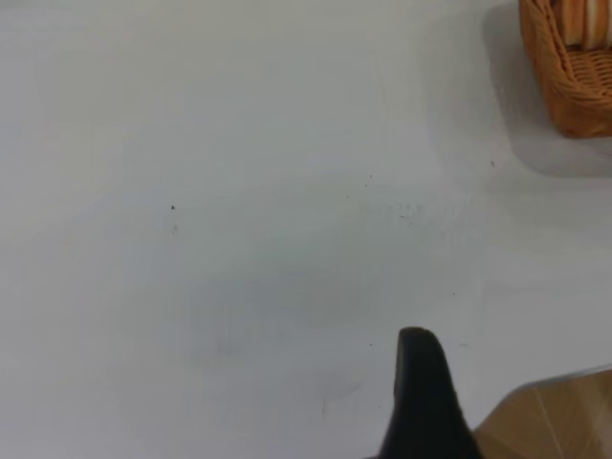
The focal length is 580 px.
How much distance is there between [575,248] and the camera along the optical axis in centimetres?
45.8

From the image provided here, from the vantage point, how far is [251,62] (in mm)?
563

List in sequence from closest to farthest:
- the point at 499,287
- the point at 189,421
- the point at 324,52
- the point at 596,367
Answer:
the point at 596,367 < the point at 189,421 < the point at 499,287 < the point at 324,52

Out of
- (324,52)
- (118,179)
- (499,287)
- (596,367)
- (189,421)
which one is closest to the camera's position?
(596,367)

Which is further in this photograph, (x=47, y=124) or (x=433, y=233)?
(x=47, y=124)

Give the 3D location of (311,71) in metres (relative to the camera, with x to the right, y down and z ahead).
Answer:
(-0.001, -0.156, 0.554)

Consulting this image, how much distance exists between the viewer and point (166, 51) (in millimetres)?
575

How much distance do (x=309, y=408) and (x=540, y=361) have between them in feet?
0.549

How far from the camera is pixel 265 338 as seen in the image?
1.435 ft

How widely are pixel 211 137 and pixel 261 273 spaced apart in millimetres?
143

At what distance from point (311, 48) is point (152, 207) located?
218 millimetres

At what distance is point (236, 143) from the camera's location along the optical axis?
1.709 feet

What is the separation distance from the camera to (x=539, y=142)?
0.503 m

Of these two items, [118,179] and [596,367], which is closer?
[596,367]

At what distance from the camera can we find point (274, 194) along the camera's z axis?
19.49 inches

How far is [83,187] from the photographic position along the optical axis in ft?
1.668

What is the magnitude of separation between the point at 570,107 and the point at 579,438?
0.777ft

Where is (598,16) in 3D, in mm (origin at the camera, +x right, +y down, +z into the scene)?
(244, -188, 504)

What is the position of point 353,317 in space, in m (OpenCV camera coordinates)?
(0.031, 0.061, 0.441)

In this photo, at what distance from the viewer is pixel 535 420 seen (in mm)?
401

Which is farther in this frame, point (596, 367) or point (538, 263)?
point (538, 263)

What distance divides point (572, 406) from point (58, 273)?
0.396 m

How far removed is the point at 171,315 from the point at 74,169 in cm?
17.0
